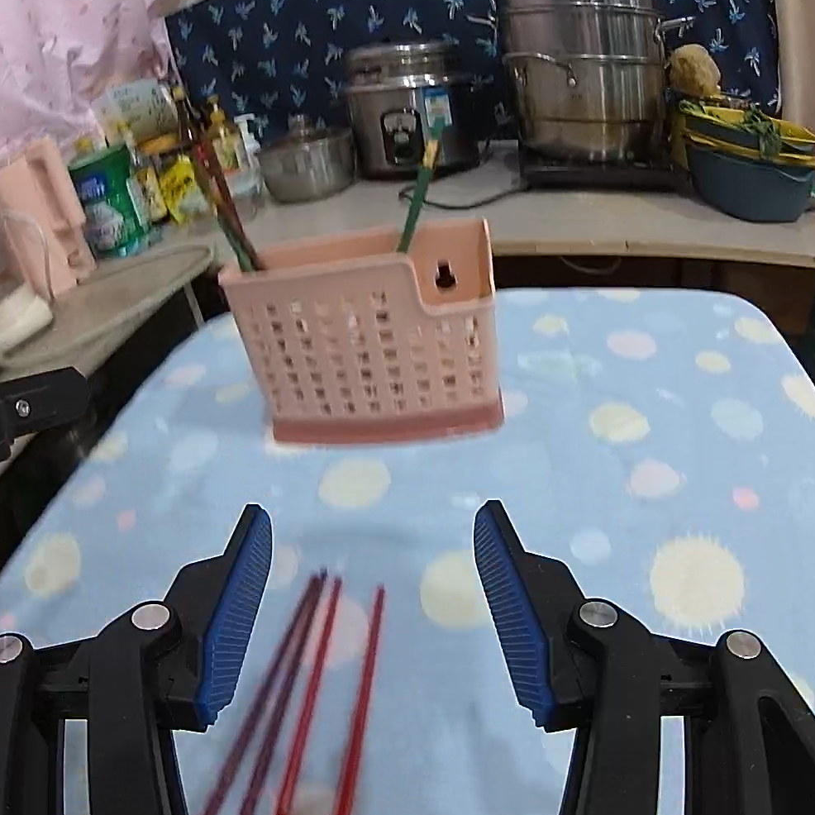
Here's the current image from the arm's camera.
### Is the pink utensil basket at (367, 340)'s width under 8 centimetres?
No

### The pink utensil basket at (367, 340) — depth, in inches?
About 13.5 inches

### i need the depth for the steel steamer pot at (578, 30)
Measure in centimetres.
About 56.3 centimetres

